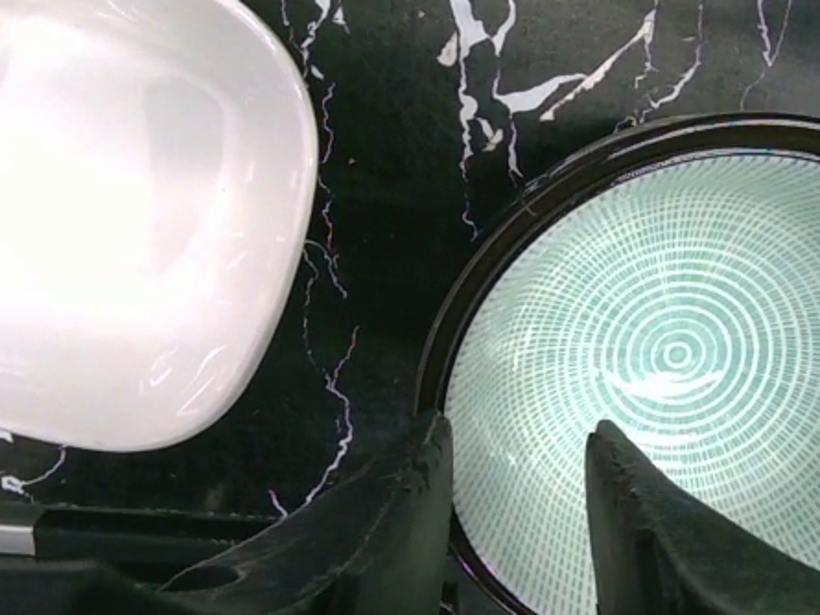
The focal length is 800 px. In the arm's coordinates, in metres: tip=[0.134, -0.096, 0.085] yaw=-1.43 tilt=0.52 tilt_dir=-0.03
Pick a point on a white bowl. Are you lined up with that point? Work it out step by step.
White bowl: at (39, 148)
Spot straight below the gripper: (508, 399)
Error right in the picture ≈ -0.106 m
Error up in the picture ≈ 0.046 m
Picture right, in the arm's axes = (cos(yaw), sin(yaw)) = (cos(-1.43), sin(-1.43)) = (0.140, -0.990)
Picture up, in the arm's axes = (-sin(yaw), cos(yaw)) = (0.990, 0.140)
Move = error right × picture right + error up × picture up = -0.106 × (0.140, -0.990) + 0.046 × (0.990, 0.140) = (0.031, 0.111) m
New position = tip + move = (0.134, -0.096) + (0.031, 0.111) = (0.165, 0.015) m
Length of the move = √(0.031² + 0.111²) = 0.115 m
Lined up (within 0.02 m)? 0.115 ≥ 0.02, so no
